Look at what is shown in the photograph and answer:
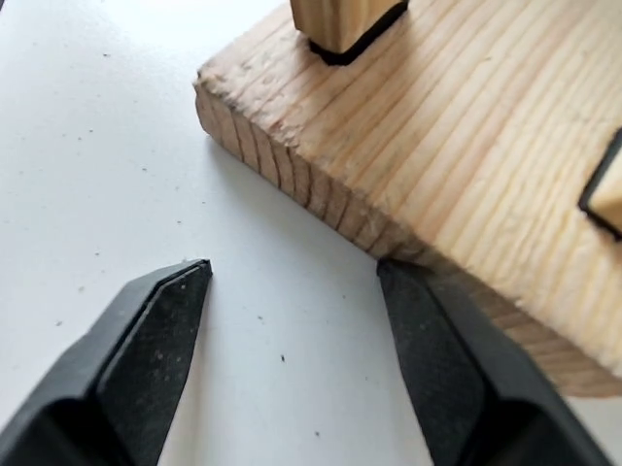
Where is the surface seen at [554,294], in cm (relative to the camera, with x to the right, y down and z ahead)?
(6.4, 1.2, 7.6)

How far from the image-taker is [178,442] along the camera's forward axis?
8.3cm

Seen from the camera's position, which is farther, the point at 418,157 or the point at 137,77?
the point at 137,77

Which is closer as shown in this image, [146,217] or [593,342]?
[593,342]

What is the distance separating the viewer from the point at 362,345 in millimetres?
93

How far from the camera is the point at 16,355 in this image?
8.6 centimetres

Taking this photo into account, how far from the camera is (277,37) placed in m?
0.099

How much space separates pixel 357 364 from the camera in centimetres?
9.1

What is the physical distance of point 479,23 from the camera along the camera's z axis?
10.5 centimetres

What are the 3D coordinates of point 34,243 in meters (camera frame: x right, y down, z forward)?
(-0.090, -0.002, 0.097)

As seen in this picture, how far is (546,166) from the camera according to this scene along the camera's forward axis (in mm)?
88

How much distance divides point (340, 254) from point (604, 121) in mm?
95

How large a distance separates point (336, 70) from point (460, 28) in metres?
0.050

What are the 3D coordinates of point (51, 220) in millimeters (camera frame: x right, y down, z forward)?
(-87, -10, 101)

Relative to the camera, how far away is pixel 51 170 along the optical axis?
0.105 metres

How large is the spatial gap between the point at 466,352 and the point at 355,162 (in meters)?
0.055

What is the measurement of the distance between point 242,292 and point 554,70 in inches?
5.15

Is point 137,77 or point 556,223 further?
point 137,77

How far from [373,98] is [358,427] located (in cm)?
9.9

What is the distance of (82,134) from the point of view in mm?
111

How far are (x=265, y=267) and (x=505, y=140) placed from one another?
0.085 metres
